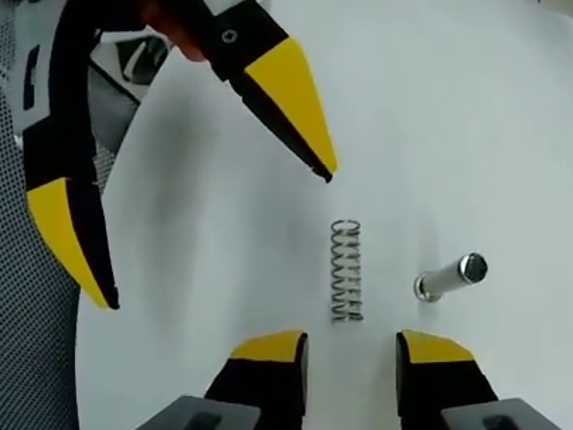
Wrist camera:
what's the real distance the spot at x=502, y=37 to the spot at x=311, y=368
350 mm
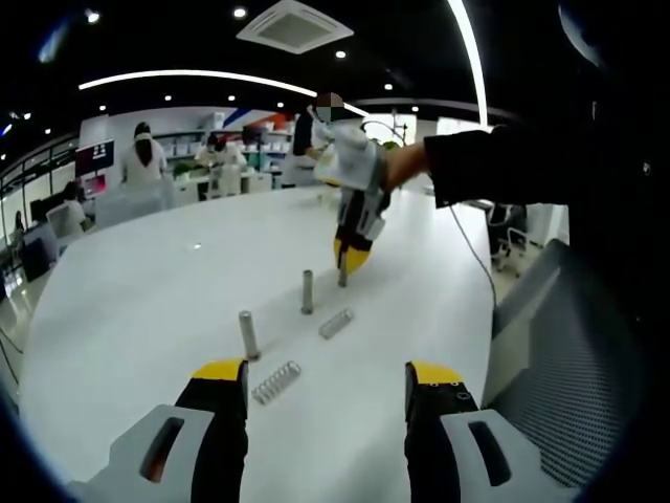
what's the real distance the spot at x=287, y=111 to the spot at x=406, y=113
2844 mm
